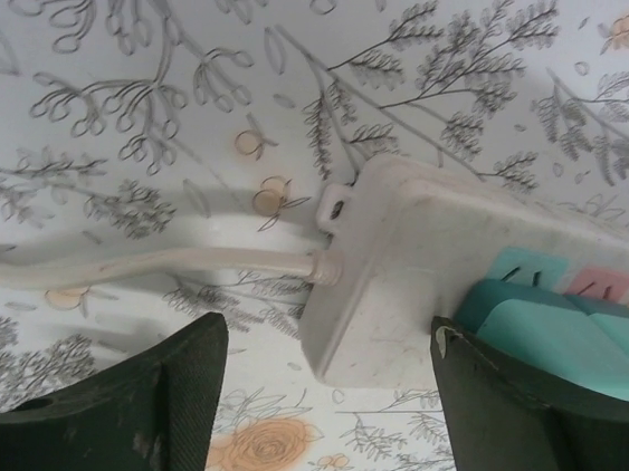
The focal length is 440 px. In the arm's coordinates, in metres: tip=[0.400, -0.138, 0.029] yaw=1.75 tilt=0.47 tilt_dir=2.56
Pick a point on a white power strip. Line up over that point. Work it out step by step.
White power strip: at (420, 231)
Spot straight below the gripper: (326, 323)
Offset right in the picture ≈ 0.024 m
Offset up in the picture ≈ 0.037 m
Picture right, in the arm's axes = (cos(yaw), sin(yaw)) = (cos(1.75), sin(1.75)) = (-0.178, 0.984)
Picture up, in the arm's axes = (-sin(yaw), cos(yaw)) = (-0.984, -0.178)
Move = offset right × picture right + offset up × picture up = 0.024 × (-0.178, 0.984) + 0.037 × (-0.984, -0.178) = (-0.041, 0.017) m
New position = tip + move = (0.400, -0.138) + (-0.041, 0.017) = (0.359, -0.121) m
Distance to move = √((-0.041)² + 0.017²) = 0.044 m
Already lined up (within 0.02 m)? 0.044 ≥ 0.02, so no
